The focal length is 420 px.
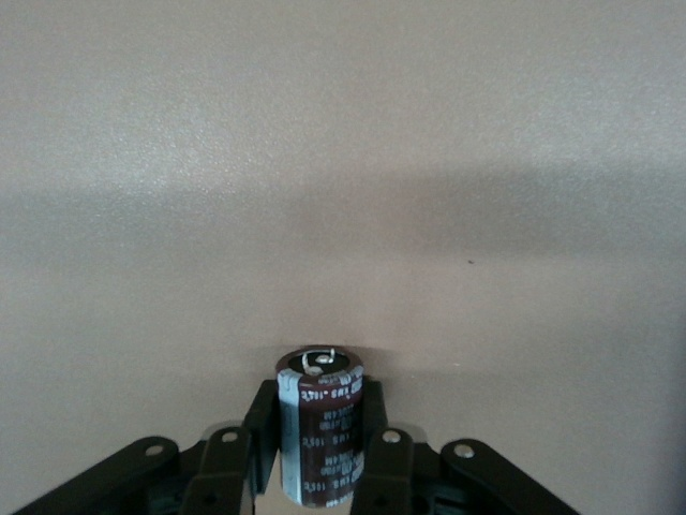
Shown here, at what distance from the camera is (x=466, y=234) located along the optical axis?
0.15m

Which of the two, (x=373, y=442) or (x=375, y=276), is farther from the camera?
(x=375, y=276)

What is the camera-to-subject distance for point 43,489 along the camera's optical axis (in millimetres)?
184

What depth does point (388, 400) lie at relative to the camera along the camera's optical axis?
0.16m

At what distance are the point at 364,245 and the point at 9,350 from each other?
0.508ft

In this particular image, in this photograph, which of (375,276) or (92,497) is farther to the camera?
(375,276)

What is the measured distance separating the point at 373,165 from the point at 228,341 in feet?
0.29

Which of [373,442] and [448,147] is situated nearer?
[373,442]

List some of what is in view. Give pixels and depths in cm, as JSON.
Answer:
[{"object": "dark brown cylindrical electrolytic capacitor", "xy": [322, 438], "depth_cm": 13.4}]

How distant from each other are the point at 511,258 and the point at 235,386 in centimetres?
11.8

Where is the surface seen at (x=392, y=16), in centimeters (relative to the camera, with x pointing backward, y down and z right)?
(-13.7, -8.2, 1.5)

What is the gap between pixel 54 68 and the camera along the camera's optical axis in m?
0.15

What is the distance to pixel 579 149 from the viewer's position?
0.14 m

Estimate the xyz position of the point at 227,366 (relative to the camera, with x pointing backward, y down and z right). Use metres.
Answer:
(-0.166, 0.042, -0.047)

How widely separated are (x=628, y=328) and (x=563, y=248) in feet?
0.13

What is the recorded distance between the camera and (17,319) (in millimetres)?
169

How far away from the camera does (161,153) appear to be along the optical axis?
0.15m

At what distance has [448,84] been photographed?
14.0 cm
